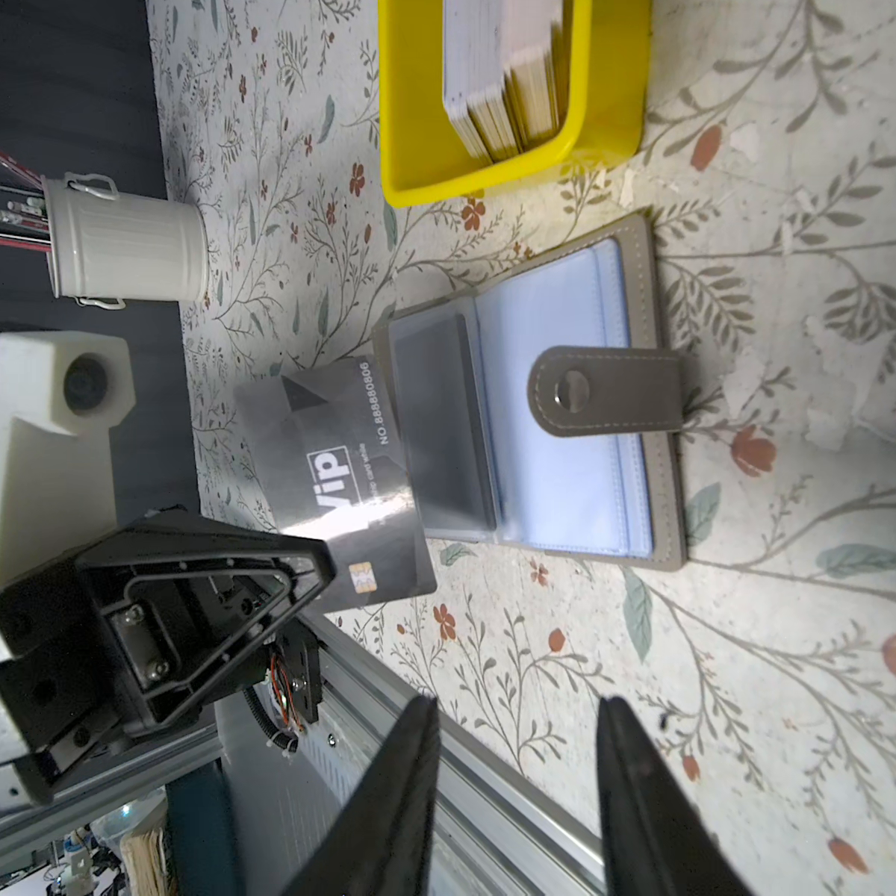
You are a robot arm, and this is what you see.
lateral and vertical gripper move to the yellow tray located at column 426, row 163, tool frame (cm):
left 3.2 / up 8.9
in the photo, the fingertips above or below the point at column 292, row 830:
above
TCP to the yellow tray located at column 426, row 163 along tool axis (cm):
15.0
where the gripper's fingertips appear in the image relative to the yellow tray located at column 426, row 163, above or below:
below
